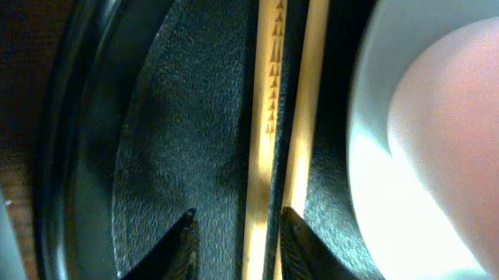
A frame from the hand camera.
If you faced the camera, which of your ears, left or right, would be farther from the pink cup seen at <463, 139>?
right

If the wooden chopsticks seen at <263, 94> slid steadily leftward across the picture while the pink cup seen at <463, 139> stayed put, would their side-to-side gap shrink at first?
no

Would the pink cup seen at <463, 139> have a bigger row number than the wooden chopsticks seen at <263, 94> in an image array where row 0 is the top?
yes

